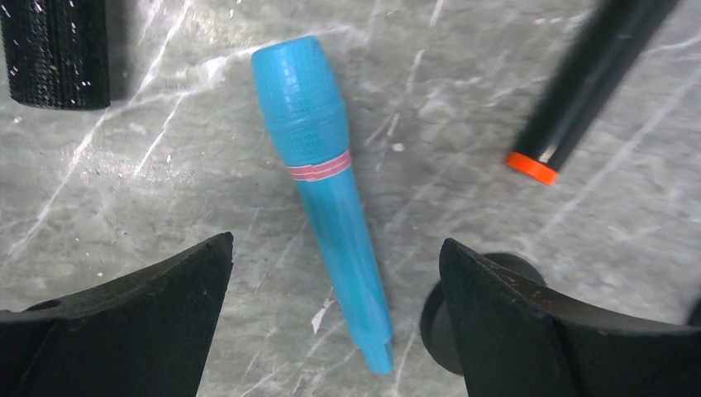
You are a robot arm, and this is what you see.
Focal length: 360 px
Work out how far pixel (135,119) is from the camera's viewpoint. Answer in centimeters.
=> Approximately 20 centimeters.
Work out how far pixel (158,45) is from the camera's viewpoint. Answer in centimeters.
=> Approximately 19 centimeters.
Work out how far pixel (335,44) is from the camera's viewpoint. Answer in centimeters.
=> Approximately 21 centimeters.
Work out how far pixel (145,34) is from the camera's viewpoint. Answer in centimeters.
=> Approximately 19 centimeters.
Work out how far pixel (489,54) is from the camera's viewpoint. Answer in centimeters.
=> Approximately 23 centimeters.
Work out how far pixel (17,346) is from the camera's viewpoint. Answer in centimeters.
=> Approximately 5 centimeters.
